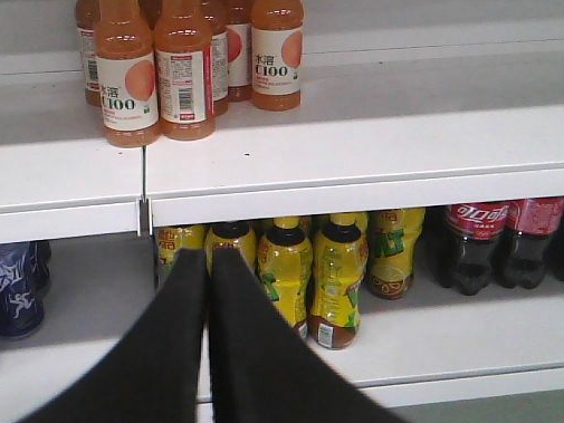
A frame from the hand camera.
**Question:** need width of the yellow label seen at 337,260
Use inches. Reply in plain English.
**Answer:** The yellow label seen at 337,260 measures 2 in across.

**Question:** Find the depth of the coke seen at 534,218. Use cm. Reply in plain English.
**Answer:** From where the picture was taken, the coke seen at 534,218 is about 75 cm away.

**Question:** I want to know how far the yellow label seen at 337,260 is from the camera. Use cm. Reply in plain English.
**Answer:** From the viewpoint of this photo, the yellow label seen at 337,260 is 67 cm away.

